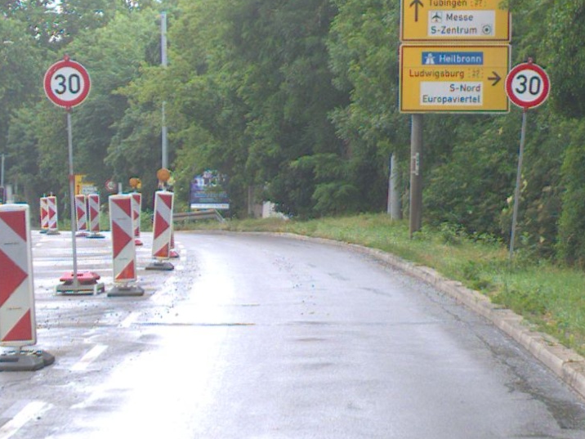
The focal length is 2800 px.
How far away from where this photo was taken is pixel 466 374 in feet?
66.0

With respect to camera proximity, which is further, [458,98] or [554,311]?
[458,98]

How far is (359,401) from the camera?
1769 centimetres

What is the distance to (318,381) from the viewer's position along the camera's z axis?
19317 millimetres

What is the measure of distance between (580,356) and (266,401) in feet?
12.7

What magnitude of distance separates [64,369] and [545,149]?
110 feet

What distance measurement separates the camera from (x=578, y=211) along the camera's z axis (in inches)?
2069

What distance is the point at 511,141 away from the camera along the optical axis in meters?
63.8

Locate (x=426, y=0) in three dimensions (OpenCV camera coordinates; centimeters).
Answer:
(320, -521, 6708)

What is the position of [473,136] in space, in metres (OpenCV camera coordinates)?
(4.37, -2.01, 67.51)

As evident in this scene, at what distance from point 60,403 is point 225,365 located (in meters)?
3.31

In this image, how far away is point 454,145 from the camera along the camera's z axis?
2635 inches

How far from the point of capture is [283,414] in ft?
55.0

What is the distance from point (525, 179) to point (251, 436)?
47875mm

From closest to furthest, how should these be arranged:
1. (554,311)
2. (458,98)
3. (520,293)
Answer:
(554,311) < (520,293) < (458,98)

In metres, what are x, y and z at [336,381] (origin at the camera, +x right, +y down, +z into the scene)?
(0.30, 1.11, 19.31)

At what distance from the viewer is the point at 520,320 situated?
2680cm

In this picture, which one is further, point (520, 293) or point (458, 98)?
point (458, 98)

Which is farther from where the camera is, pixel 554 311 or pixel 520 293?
pixel 520 293

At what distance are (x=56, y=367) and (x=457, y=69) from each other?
35944mm

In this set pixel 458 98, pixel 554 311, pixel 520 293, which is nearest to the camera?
pixel 554 311

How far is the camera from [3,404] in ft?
57.7

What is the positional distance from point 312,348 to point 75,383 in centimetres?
407
